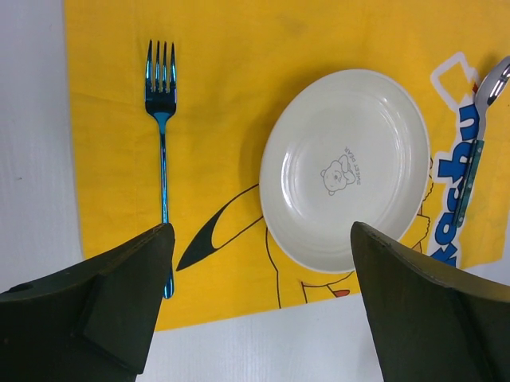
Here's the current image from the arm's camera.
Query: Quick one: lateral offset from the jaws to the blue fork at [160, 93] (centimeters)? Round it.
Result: My estimate is 8 cm left.
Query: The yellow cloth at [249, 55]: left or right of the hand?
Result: Pretty sure it's left.
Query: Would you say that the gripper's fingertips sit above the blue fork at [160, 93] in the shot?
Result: No.
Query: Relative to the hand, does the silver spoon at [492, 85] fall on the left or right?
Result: My answer: right.
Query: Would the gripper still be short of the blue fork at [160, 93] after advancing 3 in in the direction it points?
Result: yes
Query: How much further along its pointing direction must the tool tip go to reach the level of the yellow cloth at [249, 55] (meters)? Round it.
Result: Around 0.18 m forward.
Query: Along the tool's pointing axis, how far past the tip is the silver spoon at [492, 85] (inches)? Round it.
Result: 10 in in the pointing direction.
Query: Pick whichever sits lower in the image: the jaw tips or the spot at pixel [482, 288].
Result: In the image, the spot at pixel [482, 288] appears lower than the jaw tips.
